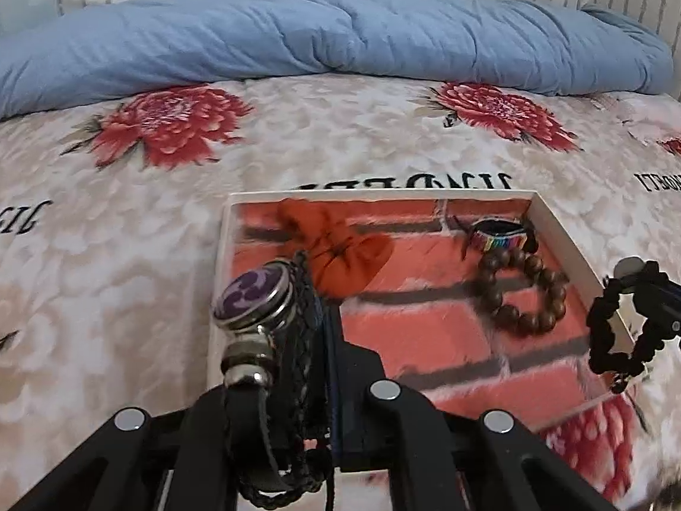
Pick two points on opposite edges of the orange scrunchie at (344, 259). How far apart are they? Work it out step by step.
True span ≈ 8.6 cm
Edges: (278, 218), (373, 277)
Span in the image = √((373 - 278)² + (277 - 218)²) = 112 px
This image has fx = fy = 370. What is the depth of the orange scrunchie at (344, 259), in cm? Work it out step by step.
Distance = focal length · true span / span in the image = 370 · 8.6 / 112 = 28.4 cm
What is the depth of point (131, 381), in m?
0.22
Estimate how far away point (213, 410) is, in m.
0.07
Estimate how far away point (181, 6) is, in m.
0.61
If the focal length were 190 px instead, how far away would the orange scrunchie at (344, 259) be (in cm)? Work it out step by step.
Distance = focal length · true span / span in the image = 190 · 8.6 / 112 = 14.6 cm
